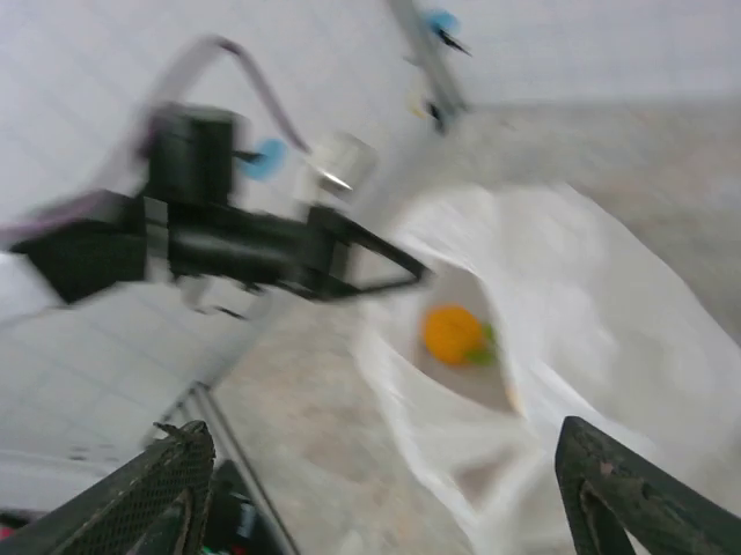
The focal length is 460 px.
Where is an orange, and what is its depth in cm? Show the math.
Pixel: (454, 333)
Edges: (431, 354), (471, 314)
Size in pixels = sqrt((471 - 431)^2 + (354 - 314)^2) = 57 px
True size: about 6.2 cm
Depth = focal length * true size / size in pixels = 460 * 6.2 / 57 = 50.0 cm
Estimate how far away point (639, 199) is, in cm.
51.7
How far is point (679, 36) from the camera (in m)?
0.56
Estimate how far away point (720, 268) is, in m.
0.42
